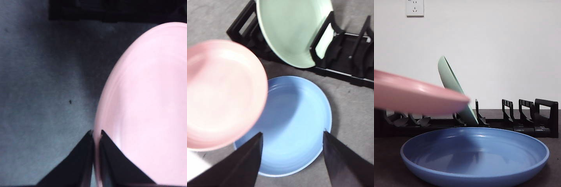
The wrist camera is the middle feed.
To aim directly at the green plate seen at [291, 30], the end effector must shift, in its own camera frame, up.
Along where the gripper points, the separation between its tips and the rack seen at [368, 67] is 24.6 cm.
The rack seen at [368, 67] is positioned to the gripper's right.
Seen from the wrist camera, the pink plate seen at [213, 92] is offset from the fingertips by 14.1 cm to the left.
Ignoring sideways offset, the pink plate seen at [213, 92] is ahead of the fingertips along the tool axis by 19.7 cm.
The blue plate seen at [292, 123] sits 23.5 cm from the gripper's fingertips.
